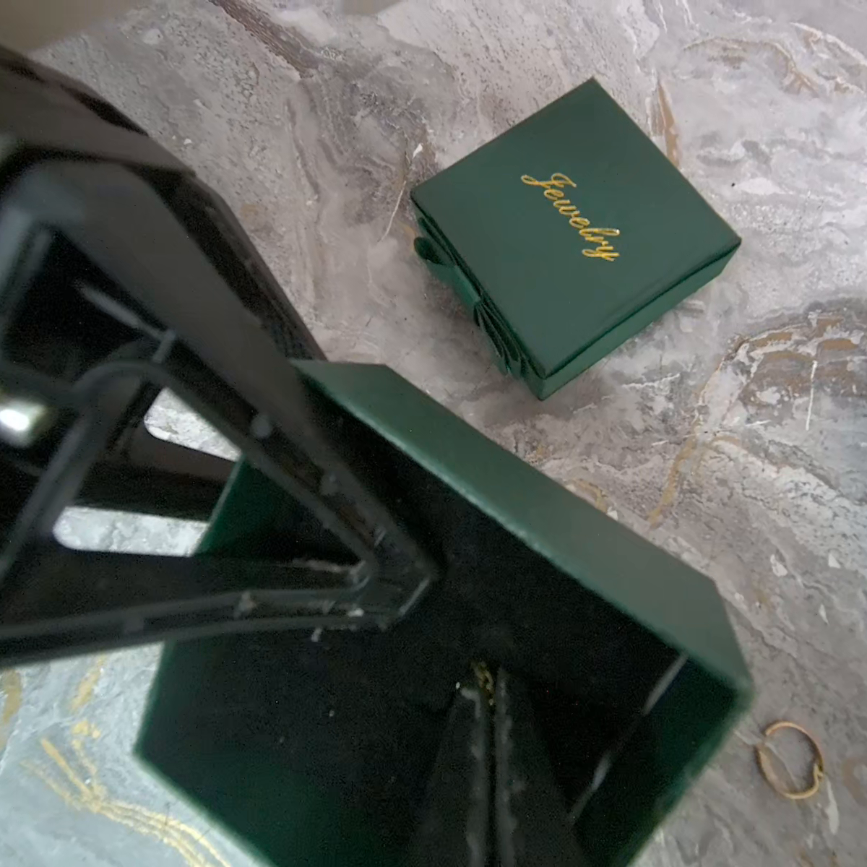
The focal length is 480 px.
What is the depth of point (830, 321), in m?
0.197
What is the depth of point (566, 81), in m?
0.235
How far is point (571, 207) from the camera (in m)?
0.173
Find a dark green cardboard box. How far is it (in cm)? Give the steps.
Position in the image: (570, 239)
Edges: (464, 304), (667, 159)
Span in the image = √((667 - 464)² + (304 - 159)²) = 249 px
Actual span ≈ 9.0 cm
Distance from the camera = focal length · actual span / span in the image = 480 · 9.0 / 249 = 17.3 cm
